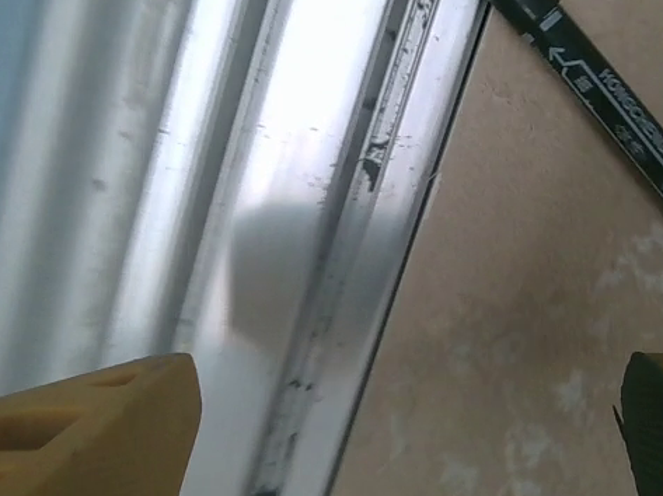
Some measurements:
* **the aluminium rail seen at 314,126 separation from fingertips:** 5.5 centimeters.
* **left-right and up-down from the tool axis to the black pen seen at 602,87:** 3.7 centimeters right, 4.0 centimeters up.
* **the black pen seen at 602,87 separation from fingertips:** 6.6 centimeters.
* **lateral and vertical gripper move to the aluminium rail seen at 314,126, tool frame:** 2.1 centimeters left, 3.0 centimeters up.
